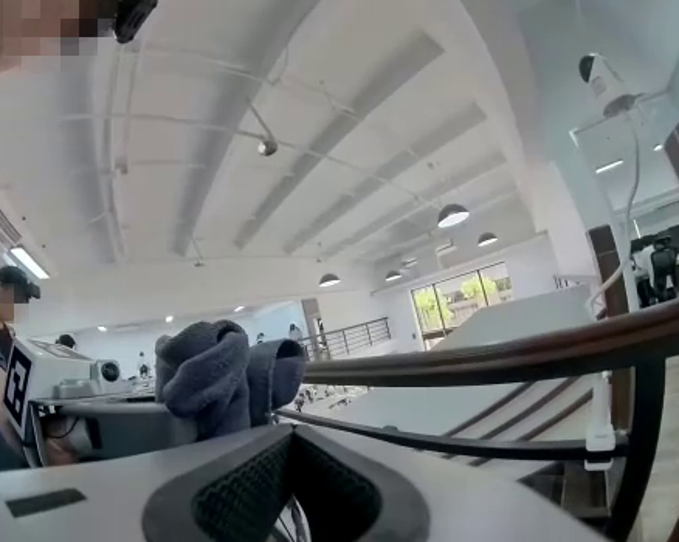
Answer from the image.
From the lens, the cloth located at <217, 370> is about 0.10 m away.
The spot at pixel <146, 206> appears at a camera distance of 3.04 m.
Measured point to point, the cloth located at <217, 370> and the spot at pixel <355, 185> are 4.80 m apart.
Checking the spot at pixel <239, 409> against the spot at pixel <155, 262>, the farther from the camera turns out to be the spot at pixel <155, 262>.
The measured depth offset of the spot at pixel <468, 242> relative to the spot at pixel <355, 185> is 1.38 m.
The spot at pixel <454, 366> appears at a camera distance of 0.44 m.
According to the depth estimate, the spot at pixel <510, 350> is 0.37 m from the camera.
